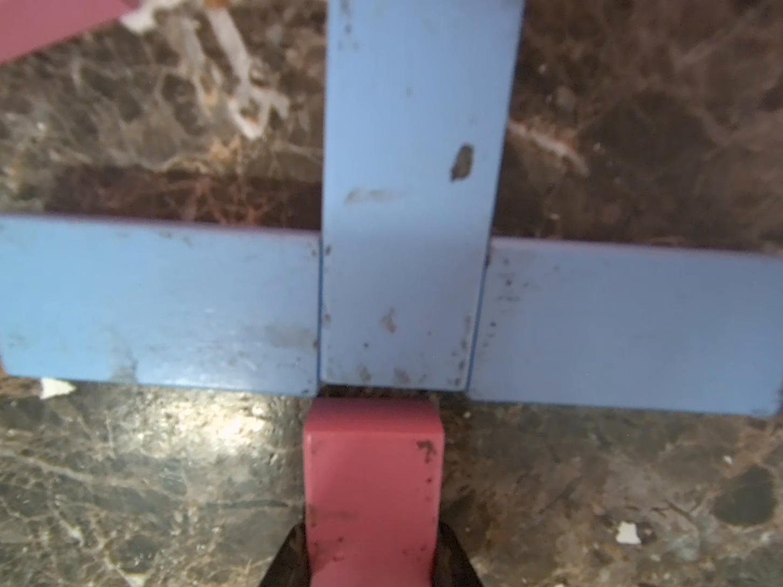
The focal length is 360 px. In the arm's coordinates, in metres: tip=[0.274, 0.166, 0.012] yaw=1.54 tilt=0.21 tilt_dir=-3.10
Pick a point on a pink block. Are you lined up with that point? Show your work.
Pink block: at (373, 443)
Spot straight below the gripper: (368, 540)
Gap right in the image: about 0.001 m
Gap up in the image: about 0.036 m
Image right, in the arm's axes = (cos(yaw), sin(yaw)) = (cos(1.54), sin(1.54)) = (0.031, 1.000)
Image up, in the arm's axes = (-sin(yaw), cos(yaw)) = (-1.000, 0.031)
Move = gap right * image right + gap up * image up = 0.001 * (0.031, 1.000) + 0.036 * (-1.000, 0.031) = (-0.036, 0.002) m
Target = tip + move = (0.274, 0.166) + (-0.036, 0.002) = (0.238, 0.168) m
Length of the move = sqrt((-0.036)^2 + 0.002^2) = 0.036 m
Lined up (within 0.02 m)? 0.036 >= 0.02, so no
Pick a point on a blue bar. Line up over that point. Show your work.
Blue bar: at (420, 57)
Spot straight below the gripper: (368, 540)
Gap right in the image: about 0.008 m
Gap up in the image: about 0.096 m
Image right, in the arm's axes = (cos(yaw), sin(yaw)) = (cos(1.54), sin(1.54)) = (0.031, 1.000)
Image up, in the arm's axes = (-sin(yaw), cos(yaw)) = (-1.000, 0.031)
Move = gap right * image right + gap up * image up = 0.008 * (0.031, 1.000) + 0.096 * (-1.000, 0.031) = (-0.096, 0.011) m
Target = tip + move = (0.274, 0.166) + (-0.096, 0.011) = (0.178, 0.177) m
Length of the move = sqrt((-0.096)^2 + 0.011^2) = 0.097 m
Lined up before moving (within 0.02 m)? 0.097 >= 0.02, so no
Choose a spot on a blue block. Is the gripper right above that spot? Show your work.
Blue block: at (632, 327)
Spot straight below the gripper: (368, 540)
Gap right in the image: about 0.048 m
Gap up in the image: about 0.058 m
Image right, in the arm's axes = (cos(yaw), sin(yaw)) = (cos(1.54), sin(1.54)) = (0.031, 1.000)
Image up, in the arm's axes = (-sin(yaw), cos(yaw)) = (-1.000, 0.031)
Move = gap right * image right + gap up * image up = 0.048 * (0.031, 1.000) + 0.058 * (-1.000, 0.031) = (-0.057, 0.050) m
Target = tip + move = (0.274, 0.166) + (-0.057, 0.050) = (0.217, 0.216) m
Length of the move = sqrt((-0.057)^2 + 0.050^2) = 0.076 m
Lined up (within 0.02 m)? 0.076 >= 0.02, so no
